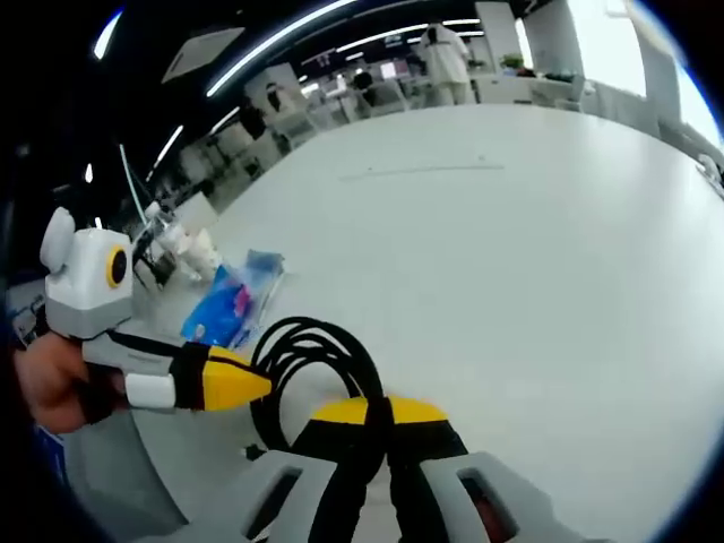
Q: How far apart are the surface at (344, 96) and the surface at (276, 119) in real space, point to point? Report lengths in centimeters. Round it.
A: About 107 centimeters, straight-line.
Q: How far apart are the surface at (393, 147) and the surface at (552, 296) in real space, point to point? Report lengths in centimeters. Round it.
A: About 45 centimeters, straight-line.
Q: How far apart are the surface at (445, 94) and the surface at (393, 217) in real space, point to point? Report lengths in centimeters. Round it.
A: About 260 centimeters, straight-line.
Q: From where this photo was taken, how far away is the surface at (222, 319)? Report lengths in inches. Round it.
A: It's roughly 9 inches from the lens.
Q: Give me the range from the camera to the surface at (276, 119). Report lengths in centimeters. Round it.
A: It's about 237 centimeters away.
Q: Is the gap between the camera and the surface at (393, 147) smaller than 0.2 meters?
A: Nope.
